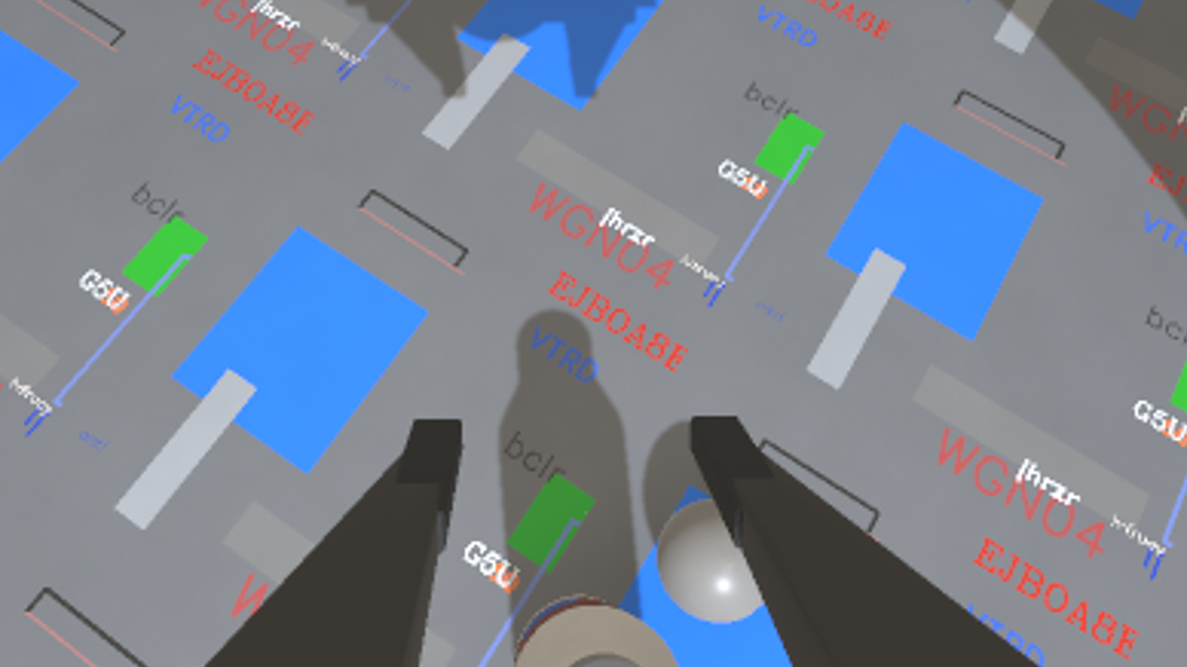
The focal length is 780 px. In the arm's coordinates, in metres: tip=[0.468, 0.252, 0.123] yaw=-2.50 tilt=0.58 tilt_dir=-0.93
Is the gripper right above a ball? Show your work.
Ball: pixel (705, 567)
Going straight down, the gripper lands at: (553, 495)
Error right in the image ≈ 0.049 m
Error up in the image ≈ -0.028 m
Image right, in the arm's axes = (cos(yaw), sin(yaw)) = (cos(-2.50), sin(-2.50)) = (-0.801, -0.598)
Image up, in the arm's axes = (-sin(yaw), cos(yaw)) = (0.598, -0.801)
Move = error right × image right + error up × image up = 0.049 × (-0.801, -0.598) + (-0.028) × (0.598, -0.801) = (-0.056, -0.007) m
New position = tip + move = (0.468, 0.252) + (-0.056, -0.007) = (0.412, 0.245) m
Distance to move = √((-0.056)² + (-0.007)²) = 0.056 m
Lined up (within 0.02 m)? 0.056 ≥ 0.02, so no
